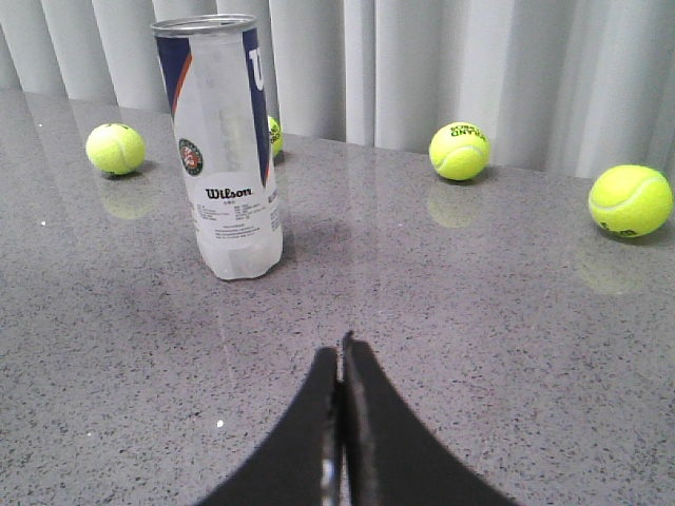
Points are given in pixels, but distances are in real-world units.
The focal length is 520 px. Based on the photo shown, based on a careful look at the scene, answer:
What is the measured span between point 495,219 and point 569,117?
19.8 centimetres

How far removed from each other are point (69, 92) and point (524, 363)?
102.1cm

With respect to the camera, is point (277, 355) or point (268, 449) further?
point (277, 355)

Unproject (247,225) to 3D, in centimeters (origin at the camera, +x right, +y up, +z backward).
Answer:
(-7.1, 1.3, -42.4)

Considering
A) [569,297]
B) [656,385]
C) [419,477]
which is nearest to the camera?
[419,477]

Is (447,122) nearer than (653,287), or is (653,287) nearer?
(653,287)

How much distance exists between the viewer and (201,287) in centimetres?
45.3

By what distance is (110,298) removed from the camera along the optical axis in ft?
1.460

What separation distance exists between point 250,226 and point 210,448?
18.0cm

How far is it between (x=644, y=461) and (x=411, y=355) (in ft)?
0.482

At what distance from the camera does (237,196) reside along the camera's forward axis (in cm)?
40.8

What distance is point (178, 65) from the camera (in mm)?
352

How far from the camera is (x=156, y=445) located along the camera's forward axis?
310mm

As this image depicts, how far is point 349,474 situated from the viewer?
0.094 metres

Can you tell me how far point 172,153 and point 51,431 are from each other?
506 millimetres

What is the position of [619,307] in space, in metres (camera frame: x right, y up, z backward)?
(0.224, -0.052, -0.410)

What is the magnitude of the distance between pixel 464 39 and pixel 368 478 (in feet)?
2.140

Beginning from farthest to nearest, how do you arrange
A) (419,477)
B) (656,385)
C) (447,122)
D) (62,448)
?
(447,122) > (656,385) > (62,448) > (419,477)

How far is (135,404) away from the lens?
1.111 ft

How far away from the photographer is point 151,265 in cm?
49.2

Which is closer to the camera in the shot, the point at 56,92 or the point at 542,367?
the point at 542,367

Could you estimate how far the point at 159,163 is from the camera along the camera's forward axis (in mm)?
723

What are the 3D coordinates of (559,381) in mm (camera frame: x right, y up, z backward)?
(148, -92, -344)
